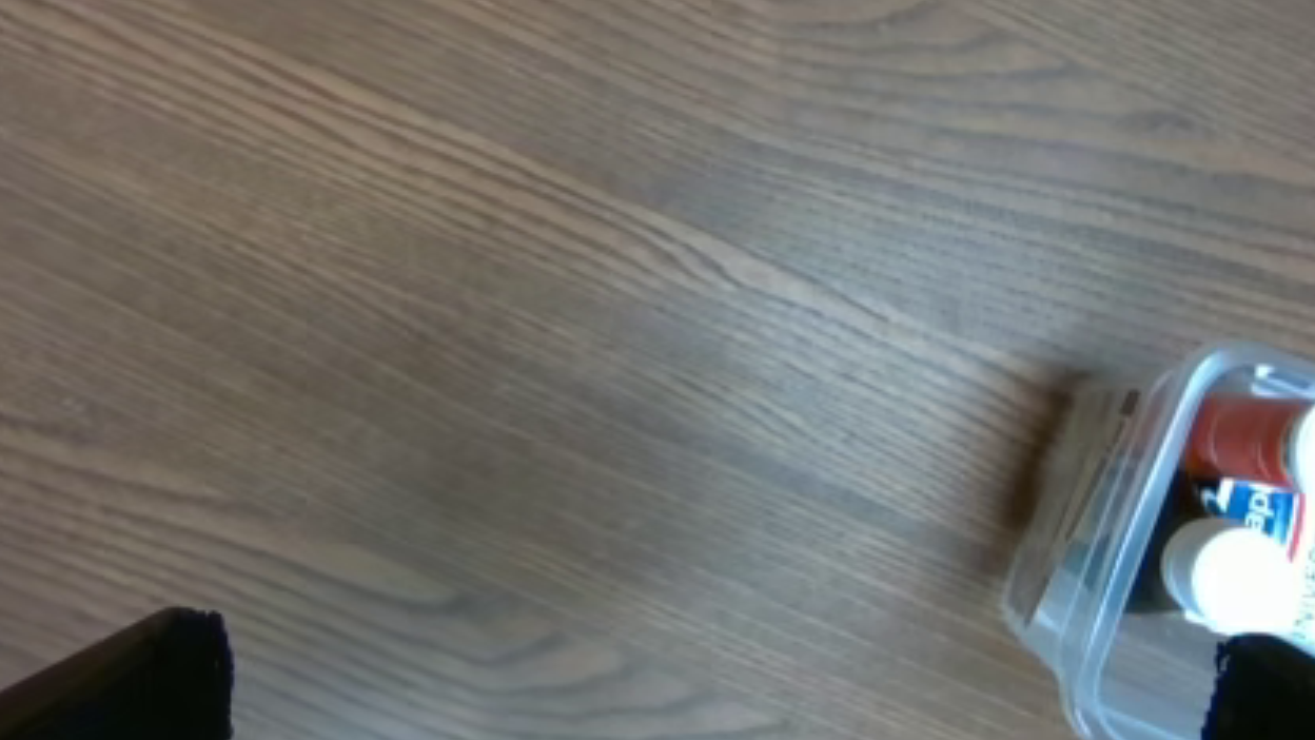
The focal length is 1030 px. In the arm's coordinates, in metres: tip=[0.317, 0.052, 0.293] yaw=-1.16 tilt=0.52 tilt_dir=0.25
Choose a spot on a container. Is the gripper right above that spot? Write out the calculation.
Container: pixel (1088, 605)
Spot straight below the gripper: (644, 435)
Gap right in the image ≈ 0.132 m
Gap up in the image ≈ -0.045 m
Image right, in the arm's axes = (cos(yaw), sin(yaw)) = (cos(-1.16), sin(-1.16)) = (0.399, -0.917)
Image up, in the arm's axes = (-sin(yaw), cos(yaw)) = (0.917, 0.399)
Move = gap right * image right + gap up * image up = 0.132 * (0.399, -0.917) + (-0.045) * (0.917, 0.399) = (0.011, -0.139) m
Target = tip + move = (0.317, 0.052) + (0.011, -0.139) = (0.328, -0.087) m
Distance to move = sqrt(0.011^2 + (-0.139)^2) = 0.139 m
Lined up (within 0.02 m)? 0.139 >= 0.02, so no
